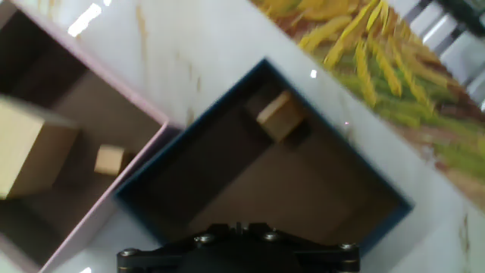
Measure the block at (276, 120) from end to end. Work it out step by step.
Actual size: about 3.2 cm
Endpoints: (265, 131), (296, 104)
Apparent size = sqrt((296 - 265)^2 + (131 - 104)^2) = 41 px
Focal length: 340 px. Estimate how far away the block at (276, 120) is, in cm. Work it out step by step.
Depth = focal length * actual size / apparent size = 340 * 3.2 / 41 = 26.5 cm
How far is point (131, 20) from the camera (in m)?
0.306
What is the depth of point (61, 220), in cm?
29.7
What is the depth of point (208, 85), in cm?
30.4
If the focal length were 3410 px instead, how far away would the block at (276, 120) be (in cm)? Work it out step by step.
Depth = focal length * actual size / apparent size = 3410 * 3.2 / 41 = 266.1 cm
